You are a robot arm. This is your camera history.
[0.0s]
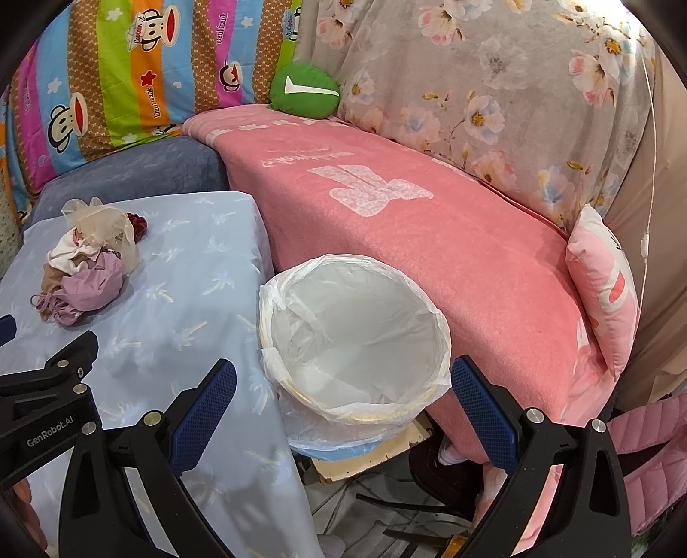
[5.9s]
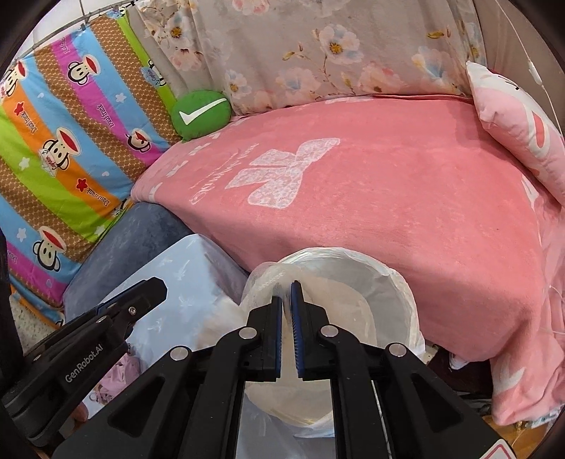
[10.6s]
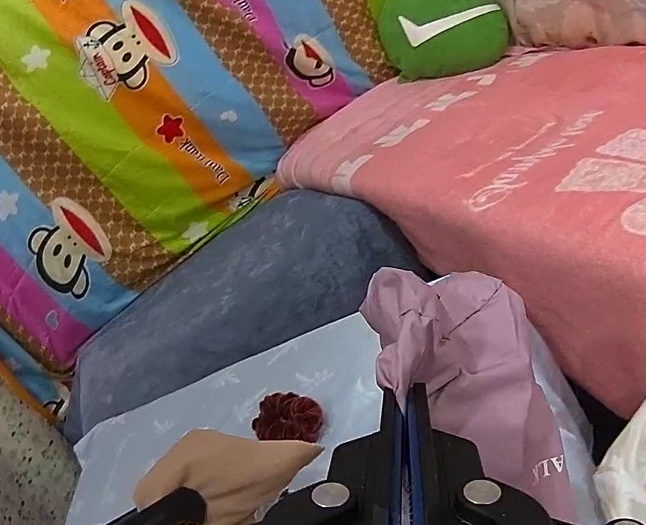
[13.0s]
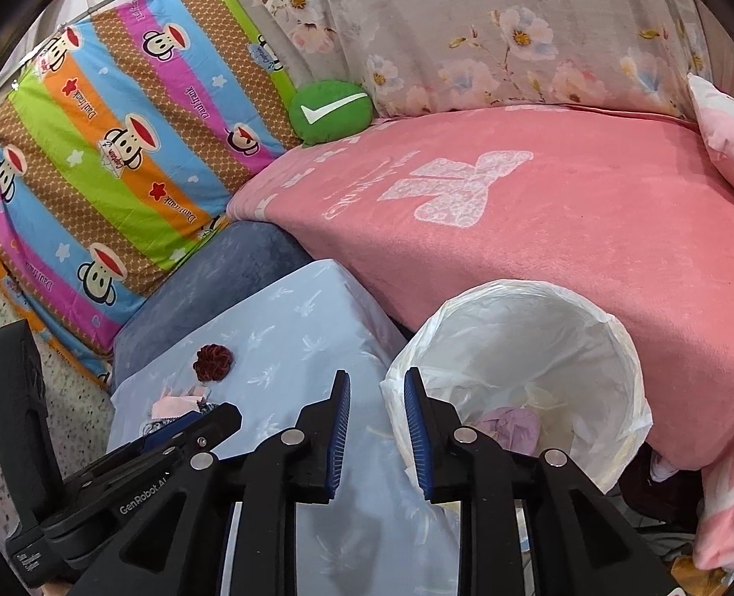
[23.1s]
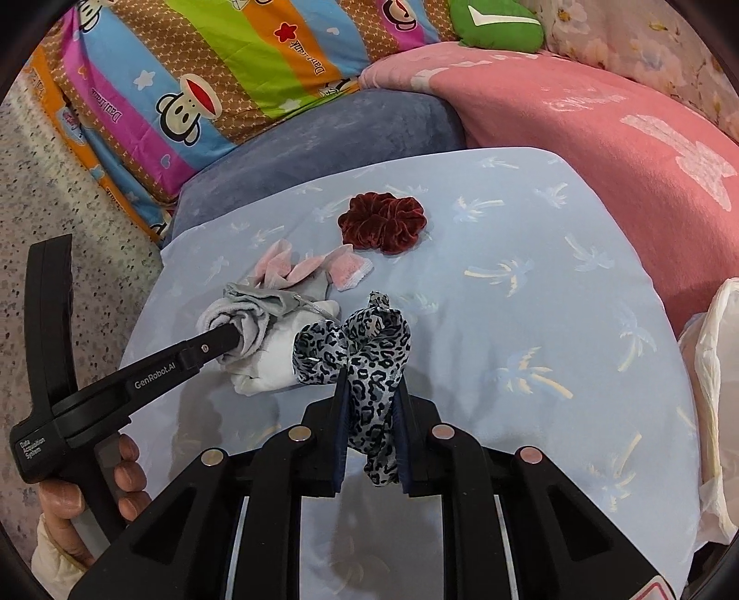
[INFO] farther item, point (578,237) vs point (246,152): point (246,152)
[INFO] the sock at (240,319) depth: 0.20 m
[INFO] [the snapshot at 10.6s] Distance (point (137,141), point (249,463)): 0.93 m
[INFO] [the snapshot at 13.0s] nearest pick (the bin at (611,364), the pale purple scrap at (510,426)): the bin
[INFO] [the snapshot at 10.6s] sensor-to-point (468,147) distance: 0.70 m
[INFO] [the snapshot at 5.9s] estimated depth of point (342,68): 0.61 m
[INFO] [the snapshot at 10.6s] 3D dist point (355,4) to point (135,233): 0.82 m
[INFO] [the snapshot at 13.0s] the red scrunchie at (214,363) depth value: 0.41 m
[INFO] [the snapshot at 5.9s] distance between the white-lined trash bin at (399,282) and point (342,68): 0.78 m
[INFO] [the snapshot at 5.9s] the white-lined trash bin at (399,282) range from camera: 0.25 m
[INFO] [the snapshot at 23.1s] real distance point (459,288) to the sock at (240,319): 0.17 m
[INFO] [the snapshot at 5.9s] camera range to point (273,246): 0.41 m
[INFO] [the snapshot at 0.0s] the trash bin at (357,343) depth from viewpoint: 0.50 m
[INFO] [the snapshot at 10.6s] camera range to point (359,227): 0.85 m
